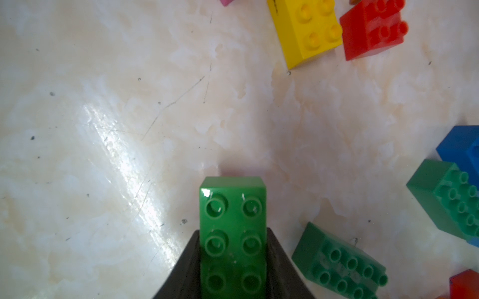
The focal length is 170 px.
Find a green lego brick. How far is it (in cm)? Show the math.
Pixel: (232, 197)
Opposite edges: (199, 237), (266, 237)
Size in pixels = 266 - 199 = 67 px
Real size ≈ 3.3 cm
Distance = focal length * real size / size in pixels = 170 * 3.3 / 67 = 8.4 cm
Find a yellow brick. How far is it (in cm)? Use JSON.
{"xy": [308, 27], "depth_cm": 10.6}
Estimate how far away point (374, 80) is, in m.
0.143
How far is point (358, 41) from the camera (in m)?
0.122
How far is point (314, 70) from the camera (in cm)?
13.0
